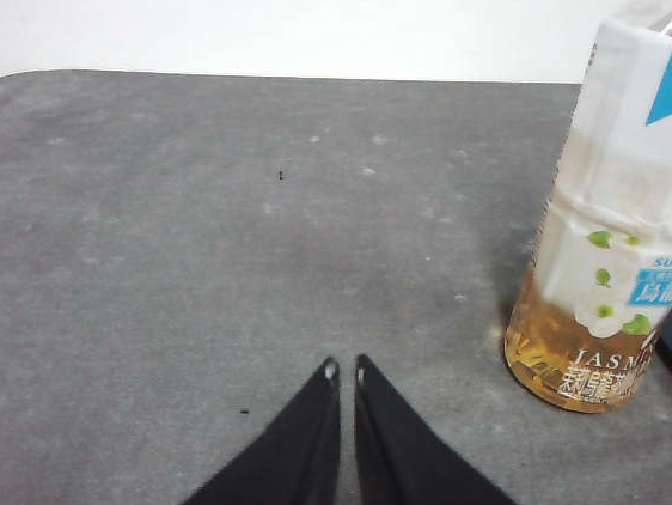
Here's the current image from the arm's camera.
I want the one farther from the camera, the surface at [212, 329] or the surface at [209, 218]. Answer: surface at [209, 218]
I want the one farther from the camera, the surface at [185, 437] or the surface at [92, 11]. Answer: surface at [92, 11]
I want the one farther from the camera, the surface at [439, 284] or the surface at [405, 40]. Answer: surface at [405, 40]
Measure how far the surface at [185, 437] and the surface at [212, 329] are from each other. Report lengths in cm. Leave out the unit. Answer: 7.0
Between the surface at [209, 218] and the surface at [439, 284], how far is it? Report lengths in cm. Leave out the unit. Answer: 17.4
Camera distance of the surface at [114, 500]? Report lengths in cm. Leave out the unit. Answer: 22.1
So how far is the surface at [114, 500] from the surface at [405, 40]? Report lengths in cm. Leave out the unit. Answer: 59.8
